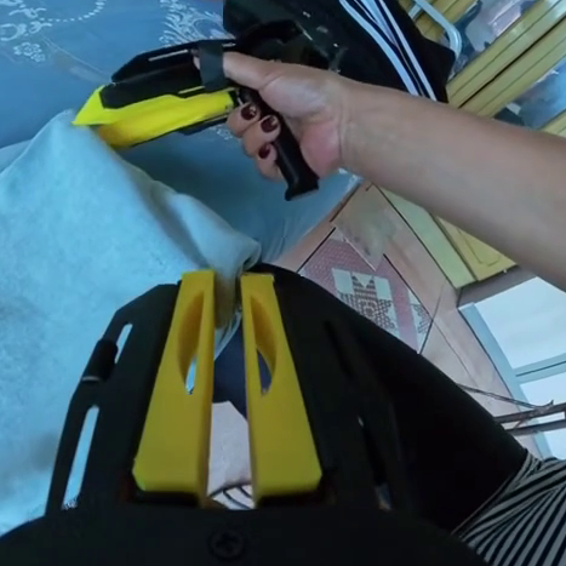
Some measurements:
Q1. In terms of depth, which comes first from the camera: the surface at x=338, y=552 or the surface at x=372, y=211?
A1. surface at x=338, y=552

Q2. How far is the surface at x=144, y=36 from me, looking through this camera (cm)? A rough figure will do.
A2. 58

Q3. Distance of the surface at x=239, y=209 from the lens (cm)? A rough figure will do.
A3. 52

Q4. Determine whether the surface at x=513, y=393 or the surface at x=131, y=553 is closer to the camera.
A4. surface at x=131, y=553

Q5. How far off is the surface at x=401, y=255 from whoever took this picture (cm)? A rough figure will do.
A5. 212

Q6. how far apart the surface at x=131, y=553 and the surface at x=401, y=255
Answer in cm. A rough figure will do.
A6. 223

